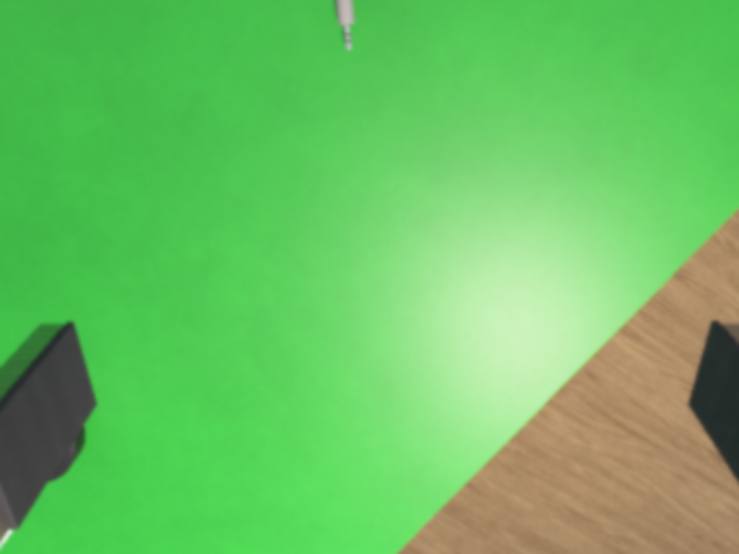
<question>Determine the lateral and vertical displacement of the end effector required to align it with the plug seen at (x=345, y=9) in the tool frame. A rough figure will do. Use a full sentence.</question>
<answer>Depth aside, aligning with the plug seen at (x=345, y=9) needs a move of 3 centimetres to the left and 3 centimetres up.</answer>
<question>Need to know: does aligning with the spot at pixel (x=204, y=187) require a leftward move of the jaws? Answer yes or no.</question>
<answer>yes</answer>
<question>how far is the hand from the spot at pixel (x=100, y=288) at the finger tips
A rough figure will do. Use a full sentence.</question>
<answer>Distance from the claw tips to the spot at pixel (x=100, y=288) is estimated at 38 centimetres.</answer>
